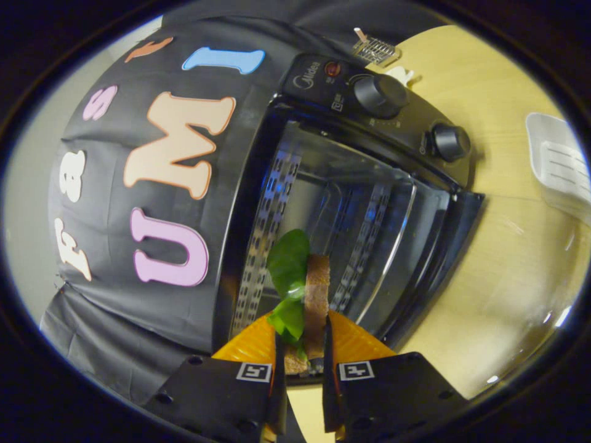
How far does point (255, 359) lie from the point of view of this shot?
72 millimetres
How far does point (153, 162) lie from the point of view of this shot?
467 millimetres
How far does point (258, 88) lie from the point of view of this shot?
476 millimetres
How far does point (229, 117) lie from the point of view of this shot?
487 millimetres
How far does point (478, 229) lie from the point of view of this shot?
125 millimetres
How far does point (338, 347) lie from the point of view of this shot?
80 millimetres
